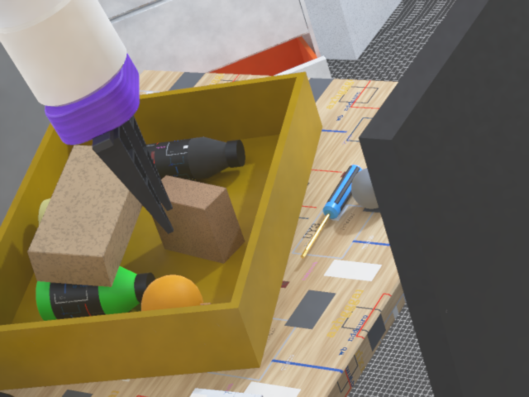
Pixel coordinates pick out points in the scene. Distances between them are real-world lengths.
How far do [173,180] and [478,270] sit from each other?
808 millimetres

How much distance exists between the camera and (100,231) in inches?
66.58

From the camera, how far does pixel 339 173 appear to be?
6.044 feet

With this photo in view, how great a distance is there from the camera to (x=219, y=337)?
1.601 m

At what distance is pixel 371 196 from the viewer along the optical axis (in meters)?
1.746

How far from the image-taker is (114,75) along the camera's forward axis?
108.4cm

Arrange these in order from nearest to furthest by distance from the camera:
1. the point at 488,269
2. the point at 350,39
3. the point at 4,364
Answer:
the point at 488,269 < the point at 4,364 < the point at 350,39

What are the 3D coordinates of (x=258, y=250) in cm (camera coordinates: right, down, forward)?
(-0.6, 5.0, 165.1)

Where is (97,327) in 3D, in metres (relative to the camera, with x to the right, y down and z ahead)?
(-0.159, 0.122, 1.620)

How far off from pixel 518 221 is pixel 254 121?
0.899m

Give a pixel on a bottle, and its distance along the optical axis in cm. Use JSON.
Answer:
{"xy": [92, 297], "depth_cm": 170.9}

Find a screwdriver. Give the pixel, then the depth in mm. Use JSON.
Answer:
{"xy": [335, 202], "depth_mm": 1770}

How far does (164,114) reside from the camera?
1.944 meters

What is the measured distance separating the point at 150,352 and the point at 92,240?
13.5 cm

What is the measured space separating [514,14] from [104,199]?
2.548 ft

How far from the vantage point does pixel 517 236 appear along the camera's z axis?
105.1 centimetres

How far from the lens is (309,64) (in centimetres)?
293.4

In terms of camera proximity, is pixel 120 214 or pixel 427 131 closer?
pixel 427 131

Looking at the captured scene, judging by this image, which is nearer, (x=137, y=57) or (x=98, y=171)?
(x=98, y=171)
